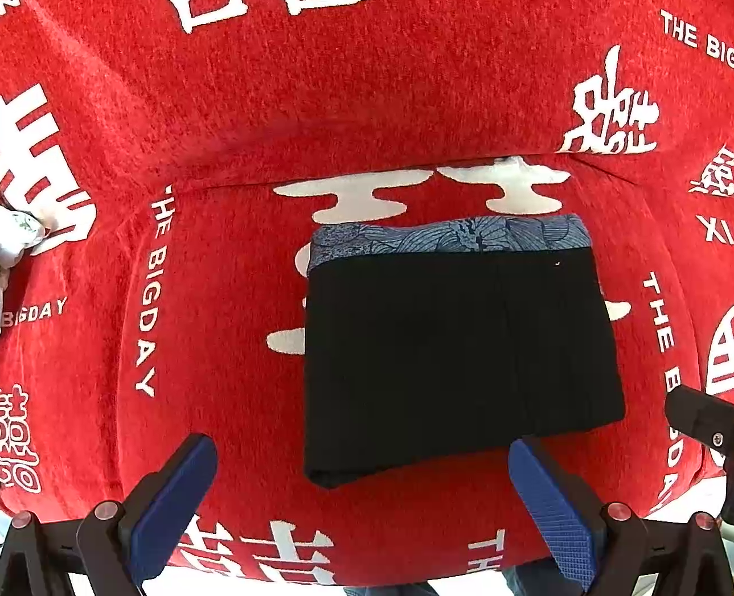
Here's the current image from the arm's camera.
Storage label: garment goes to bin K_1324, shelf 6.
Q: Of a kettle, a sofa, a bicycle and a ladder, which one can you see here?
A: Sofa
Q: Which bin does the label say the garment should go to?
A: The garment should go to bin K_1324.
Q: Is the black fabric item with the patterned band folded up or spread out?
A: It is folded up.
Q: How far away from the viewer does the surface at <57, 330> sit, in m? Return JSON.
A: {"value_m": 0.372}
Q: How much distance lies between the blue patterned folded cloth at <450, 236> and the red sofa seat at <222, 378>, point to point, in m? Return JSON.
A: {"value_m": 0.265}
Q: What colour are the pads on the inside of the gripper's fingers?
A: Blue
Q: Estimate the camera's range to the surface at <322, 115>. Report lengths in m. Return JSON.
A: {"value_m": 0.337}
